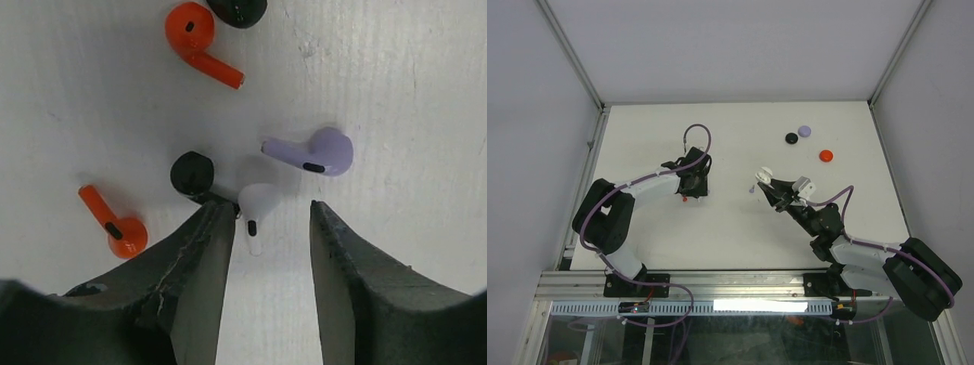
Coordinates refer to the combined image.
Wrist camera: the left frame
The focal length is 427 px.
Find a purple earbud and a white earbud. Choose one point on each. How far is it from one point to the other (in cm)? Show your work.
Purple earbud: at (313, 153), depth ~ 15.5 cm
White earbud: at (257, 206), depth ~ 16.7 cm
Offset in the image plane ~ 2.9 cm
Depth offset = 16.7 - 15.5 = 1.2 cm
Distance = sqrt(offset in the image plane**2 + depth offset**2) = sqrt(2.9**2 + 1.2**2) = 3.1 cm
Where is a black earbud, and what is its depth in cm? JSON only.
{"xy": [193, 173], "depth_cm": 15.6}
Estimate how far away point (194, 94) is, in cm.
14.9
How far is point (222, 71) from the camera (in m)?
0.14
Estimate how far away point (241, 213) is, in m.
0.16
